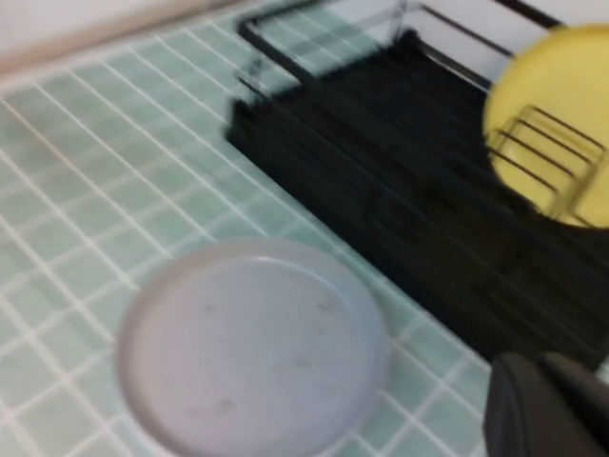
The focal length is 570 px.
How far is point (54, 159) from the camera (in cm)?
53.7
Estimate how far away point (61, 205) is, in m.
0.503
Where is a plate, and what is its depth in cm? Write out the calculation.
Pixel: (252, 344)
Edge pixels: (118, 347), (386, 347)
Apparent span = 386 - 118 = 268 px
True span ≈ 19.6 cm
Depth = focal length × true span / apparent span = 570 × 19.6 / 268 = 41.7 cm
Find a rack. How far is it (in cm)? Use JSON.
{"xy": [400, 210], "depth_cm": 51.8}
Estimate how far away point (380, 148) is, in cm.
57.4
